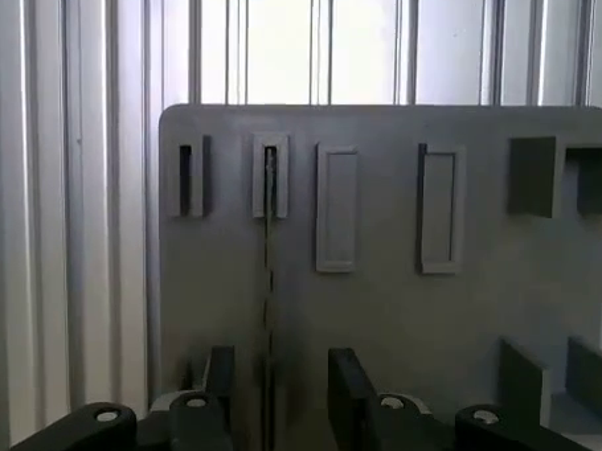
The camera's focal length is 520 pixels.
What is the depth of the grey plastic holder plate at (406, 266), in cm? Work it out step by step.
Actual size: about 20.6 cm
Edge pixels: (162, 302), (601, 304)
Apparent size = sqrt((601 - 162)^2 + (304 - 302)^2) = 439 px
Distance from the camera = focal length * actual size / apparent size = 520 * 20.6 / 439 = 24.4 cm
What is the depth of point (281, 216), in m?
0.22
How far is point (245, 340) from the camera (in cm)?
24.8
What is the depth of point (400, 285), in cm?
24.2
